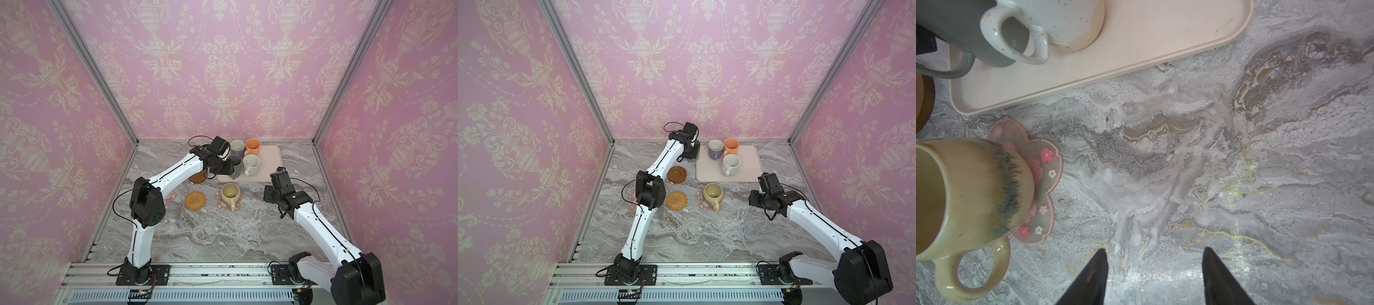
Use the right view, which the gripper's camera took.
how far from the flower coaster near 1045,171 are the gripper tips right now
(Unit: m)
0.185 meters.
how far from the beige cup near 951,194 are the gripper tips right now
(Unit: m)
0.155 meters.
